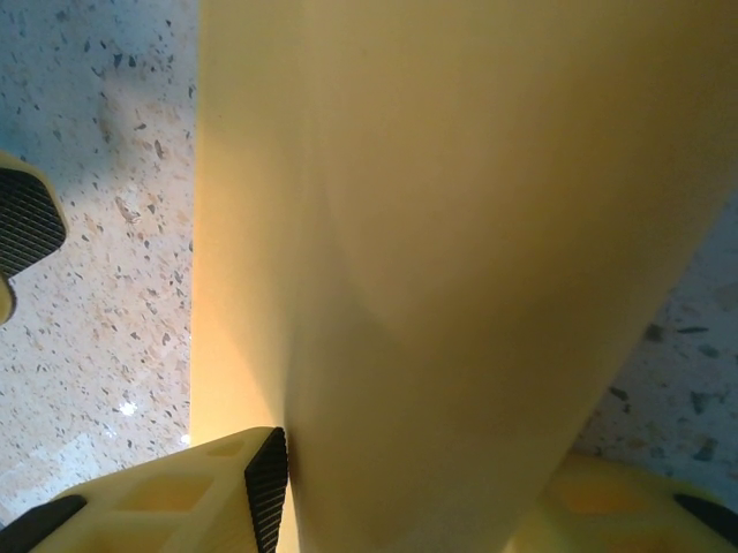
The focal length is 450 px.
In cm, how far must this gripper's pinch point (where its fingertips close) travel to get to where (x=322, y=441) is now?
1.2

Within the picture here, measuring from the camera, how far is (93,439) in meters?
0.170

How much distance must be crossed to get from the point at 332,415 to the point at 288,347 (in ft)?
0.055

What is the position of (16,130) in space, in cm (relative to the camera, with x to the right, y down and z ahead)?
(-9.2, -3.9, 11.6)

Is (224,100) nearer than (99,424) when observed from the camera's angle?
Yes

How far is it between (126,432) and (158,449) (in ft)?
0.052

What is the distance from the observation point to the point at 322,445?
9.7 cm

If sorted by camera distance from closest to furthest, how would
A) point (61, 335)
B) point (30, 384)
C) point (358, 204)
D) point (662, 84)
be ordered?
point (662, 84) → point (358, 204) → point (61, 335) → point (30, 384)

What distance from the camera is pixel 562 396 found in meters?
0.072

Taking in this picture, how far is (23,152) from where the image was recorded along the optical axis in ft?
0.389

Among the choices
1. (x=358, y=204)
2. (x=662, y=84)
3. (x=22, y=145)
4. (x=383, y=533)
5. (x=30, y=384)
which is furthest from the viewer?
(x=30, y=384)

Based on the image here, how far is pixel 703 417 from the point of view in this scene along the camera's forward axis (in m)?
0.066

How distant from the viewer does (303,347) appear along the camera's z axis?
3.63 inches

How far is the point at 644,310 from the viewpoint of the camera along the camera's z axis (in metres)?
0.063

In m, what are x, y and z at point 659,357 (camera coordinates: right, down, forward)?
(0.042, 0.011, 0.066)

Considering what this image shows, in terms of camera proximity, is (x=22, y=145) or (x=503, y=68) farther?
(x=22, y=145)

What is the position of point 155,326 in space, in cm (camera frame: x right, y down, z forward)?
(-5.9, 1.2, 12.2)

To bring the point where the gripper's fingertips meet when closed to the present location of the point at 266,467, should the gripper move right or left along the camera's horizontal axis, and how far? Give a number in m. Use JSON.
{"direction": "left", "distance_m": 0.020}

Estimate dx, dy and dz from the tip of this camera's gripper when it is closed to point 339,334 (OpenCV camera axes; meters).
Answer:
(-0.007, -0.024, -0.007)

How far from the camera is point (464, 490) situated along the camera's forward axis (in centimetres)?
8.3

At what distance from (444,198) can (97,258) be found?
0.334 feet

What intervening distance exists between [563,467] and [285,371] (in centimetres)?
5.7

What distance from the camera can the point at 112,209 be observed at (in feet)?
0.363

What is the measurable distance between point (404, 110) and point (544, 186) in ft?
0.075

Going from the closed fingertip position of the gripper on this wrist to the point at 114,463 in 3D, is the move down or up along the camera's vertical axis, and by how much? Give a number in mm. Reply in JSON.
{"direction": "down", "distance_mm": 35}

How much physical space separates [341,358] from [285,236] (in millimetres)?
26

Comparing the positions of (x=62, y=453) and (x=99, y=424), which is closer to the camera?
(x=99, y=424)
